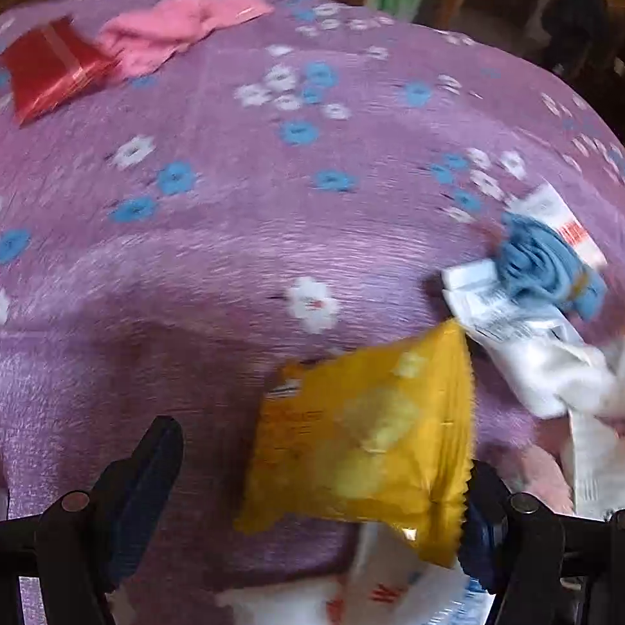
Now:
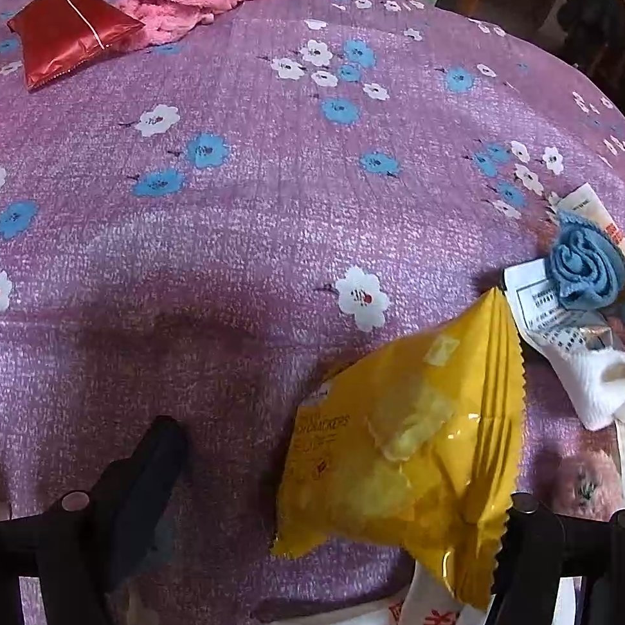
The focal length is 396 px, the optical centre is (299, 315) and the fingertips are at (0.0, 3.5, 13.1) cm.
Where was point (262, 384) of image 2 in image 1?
[223, 379]
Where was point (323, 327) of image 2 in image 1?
[276, 330]
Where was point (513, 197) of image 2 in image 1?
[468, 203]
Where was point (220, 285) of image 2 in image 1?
[185, 297]
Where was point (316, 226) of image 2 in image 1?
[270, 241]
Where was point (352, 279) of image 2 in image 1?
[303, 287]
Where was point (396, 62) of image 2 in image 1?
[358, 81]
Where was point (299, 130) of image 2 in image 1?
[260, 153]
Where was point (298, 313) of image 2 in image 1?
[253, 319]
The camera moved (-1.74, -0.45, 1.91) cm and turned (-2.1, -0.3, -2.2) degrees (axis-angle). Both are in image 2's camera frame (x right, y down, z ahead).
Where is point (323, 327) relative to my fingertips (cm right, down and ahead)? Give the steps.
Match in image 1: (276, 330)
Lens distortion: small
Corrected for the turn = (276, 330) rotated by (2.1, 0.3, 2.2) degrees = (278, 315)
Disparity in x = 278 - 323 = -45 px
Pixels from centre = 278 - 299 = -21 px
Depth = (focal length · move right - pixels from centre · move ahead) / disparity = (396 · (-1.74) - (-21) · 1.91) / (-45) = (-689.04 - (-40.11)) / (-45) = -648.93 / (-45) = 14.4 cm
Right of the camera = (x - centre x) · depth / focal length = (323 - 299) · 14.4 / 396 = 0.9 cm
Down from the camera = (y - centre y) · depth / focal length = (327 - 315) · 14.4 / 396 = 0.4 cm
From the fingertips = (right, down, depth) - fingertips = (0.9, 0.4, 14.4) - (0.0, 3.5, 13.1) = (0.9, -3.1, 1.3) cm
Between the fingers? no
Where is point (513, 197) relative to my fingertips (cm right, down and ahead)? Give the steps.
Match in image 1: (468, 203)
Lens distortion: too large to triangulate
Depth by eye ≈ 20.4 cm
Right of the camera ≈ 12.8 cm
Down from the camera ≈ -7.1 cm
From the fingertips = (right, down, depth) - fingertips = (12.8, -7.1, 20.4) - (0.0, 3.5, 13.1) = (12.8, -10.6, 7.3) cm
Between the fingers? no
